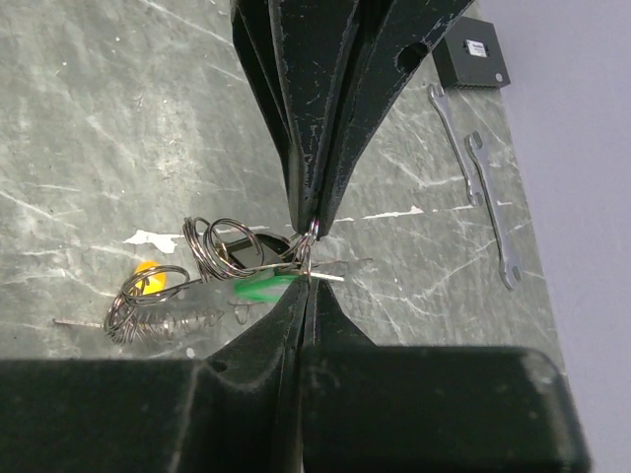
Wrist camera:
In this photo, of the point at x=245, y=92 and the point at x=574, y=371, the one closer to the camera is the point at x=245, y=92.
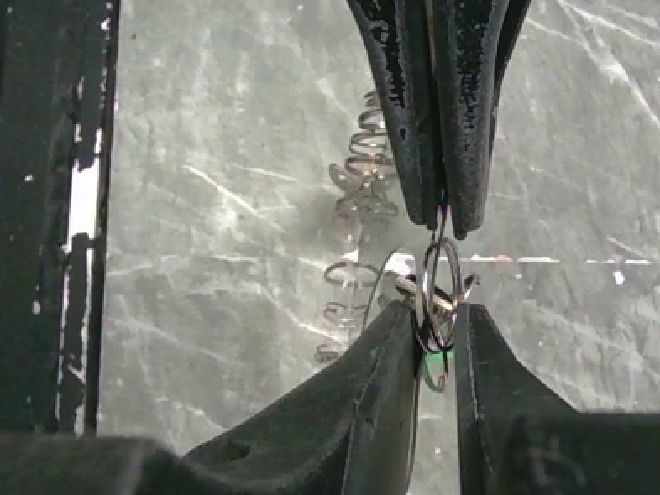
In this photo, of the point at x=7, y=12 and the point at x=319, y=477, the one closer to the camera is the point at x=319, y=477.
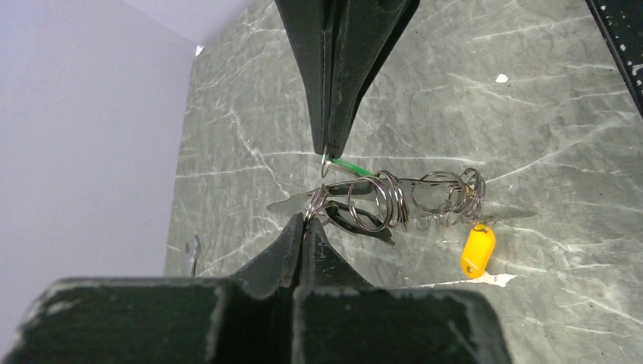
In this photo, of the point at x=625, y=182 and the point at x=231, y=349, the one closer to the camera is the point at x=231, y=349.
